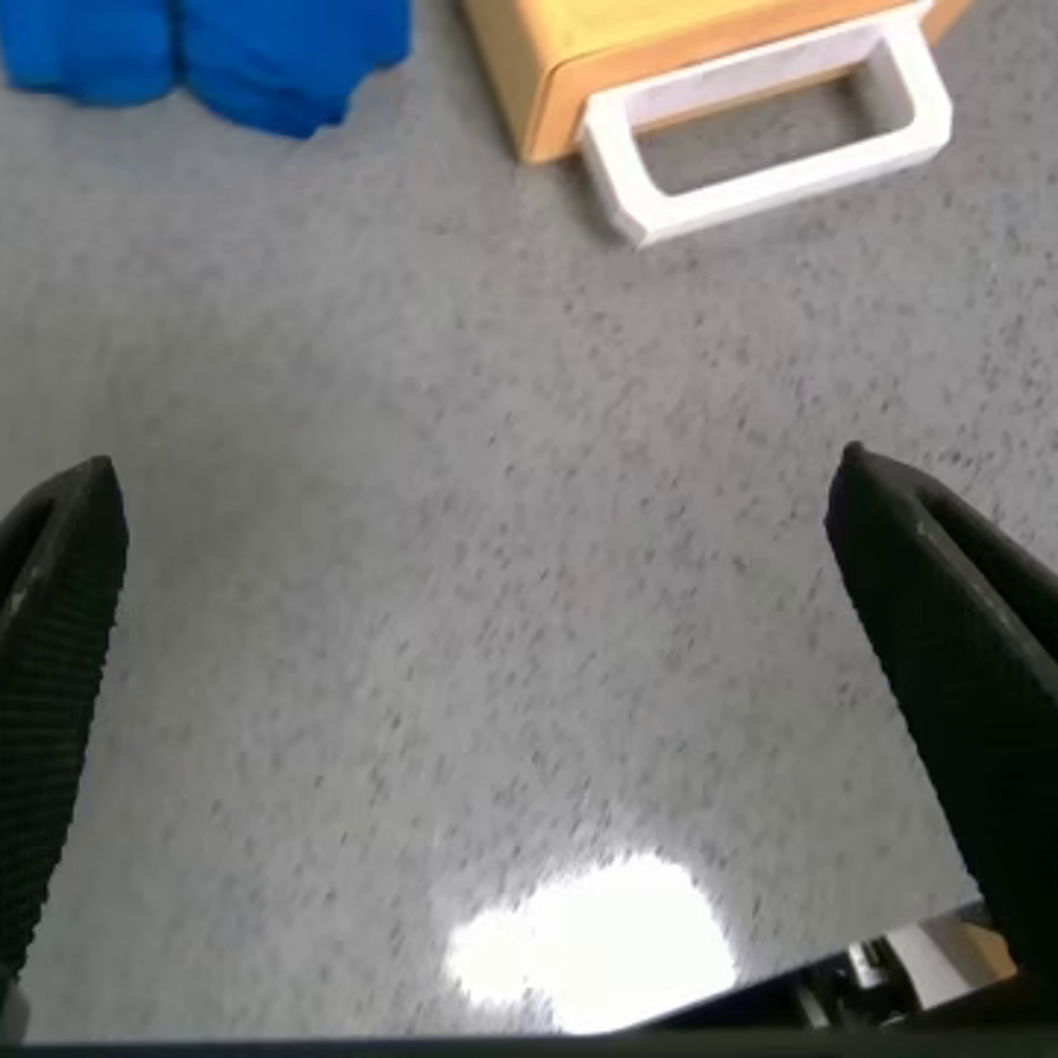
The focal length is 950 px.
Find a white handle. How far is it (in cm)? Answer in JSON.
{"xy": [639, 207], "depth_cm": 37.9}
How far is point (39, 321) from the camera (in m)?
0.411
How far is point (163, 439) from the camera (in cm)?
40.3
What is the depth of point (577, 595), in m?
0.396
